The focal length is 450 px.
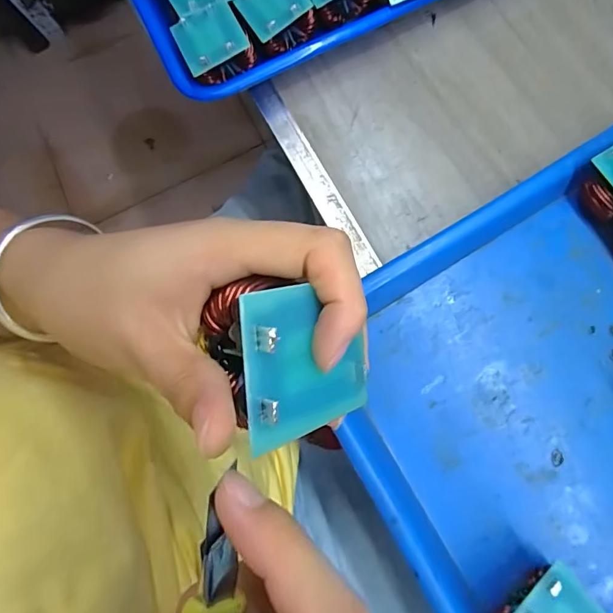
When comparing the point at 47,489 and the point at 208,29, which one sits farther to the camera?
the point at 208,29

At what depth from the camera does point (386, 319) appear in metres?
0.297

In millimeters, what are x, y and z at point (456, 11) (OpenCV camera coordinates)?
(128, -250, 334)

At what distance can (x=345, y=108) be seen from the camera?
13.03 inches

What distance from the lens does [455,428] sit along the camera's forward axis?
280 mm

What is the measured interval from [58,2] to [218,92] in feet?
4.199

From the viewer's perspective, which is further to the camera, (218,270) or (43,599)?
(43,599)

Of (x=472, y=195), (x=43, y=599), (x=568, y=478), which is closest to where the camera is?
(x=43, y=599)

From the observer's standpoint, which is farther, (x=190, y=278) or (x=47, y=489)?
(x=47, y=489)

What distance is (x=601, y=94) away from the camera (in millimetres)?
304

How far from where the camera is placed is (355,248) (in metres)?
0.311

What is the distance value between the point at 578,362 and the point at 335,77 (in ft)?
0.905

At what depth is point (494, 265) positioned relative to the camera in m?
0.291

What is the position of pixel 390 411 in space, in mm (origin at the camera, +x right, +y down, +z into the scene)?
(55, 63, 285)

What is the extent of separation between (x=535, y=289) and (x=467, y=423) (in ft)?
0.328

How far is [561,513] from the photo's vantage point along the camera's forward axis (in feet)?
0.864

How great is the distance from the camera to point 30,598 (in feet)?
0.631

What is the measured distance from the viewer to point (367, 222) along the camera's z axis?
31.2cm

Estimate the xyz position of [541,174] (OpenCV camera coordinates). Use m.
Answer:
(0.157, -0.088, 0.268)

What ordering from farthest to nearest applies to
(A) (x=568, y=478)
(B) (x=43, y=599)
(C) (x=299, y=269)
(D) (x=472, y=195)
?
(D) (x=472, y=195) → (A) (x=568, y=478) → (B) (x=43, y=599) → (C) (x=299, y=269)

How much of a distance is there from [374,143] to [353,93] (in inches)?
1.87

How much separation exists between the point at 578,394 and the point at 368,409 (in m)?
0.133

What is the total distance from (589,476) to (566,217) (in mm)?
167
